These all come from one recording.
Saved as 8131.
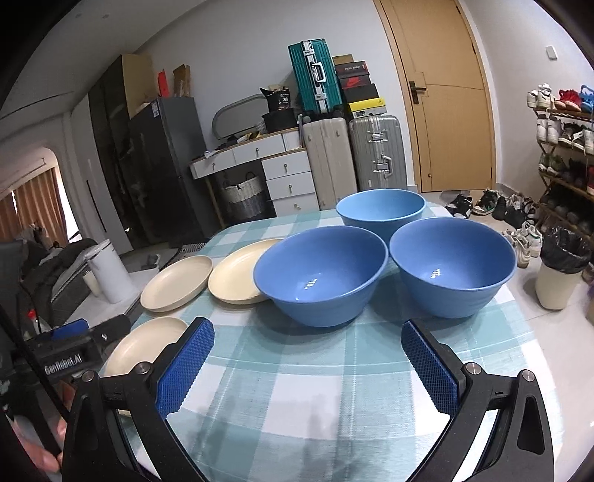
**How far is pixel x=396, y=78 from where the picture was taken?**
1.36 m.

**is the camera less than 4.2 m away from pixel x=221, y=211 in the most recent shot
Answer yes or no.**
Yes

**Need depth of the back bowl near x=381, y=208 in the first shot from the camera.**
That's 0.45 m.

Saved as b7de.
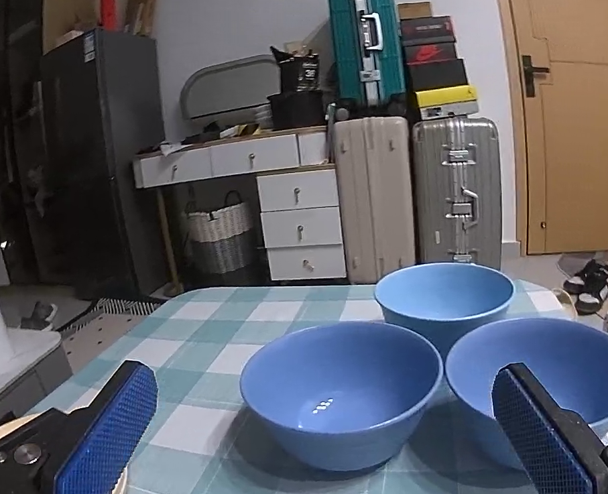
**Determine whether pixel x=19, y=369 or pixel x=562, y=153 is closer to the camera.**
Pixel x=19, y=369, I think.

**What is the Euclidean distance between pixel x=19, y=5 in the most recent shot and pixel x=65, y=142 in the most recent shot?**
1.09 m

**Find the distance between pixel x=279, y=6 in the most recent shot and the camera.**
1.91 m.

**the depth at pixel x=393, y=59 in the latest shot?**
1.50 m, roughly.

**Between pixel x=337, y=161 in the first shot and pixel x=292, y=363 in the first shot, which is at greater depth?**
Pixel x=337, y=161 in the first shot sits farther back.

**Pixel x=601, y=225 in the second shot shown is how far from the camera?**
Around 1.81 m.

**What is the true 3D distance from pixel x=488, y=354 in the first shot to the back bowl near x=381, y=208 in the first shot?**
About 0.35 m, straight-line.

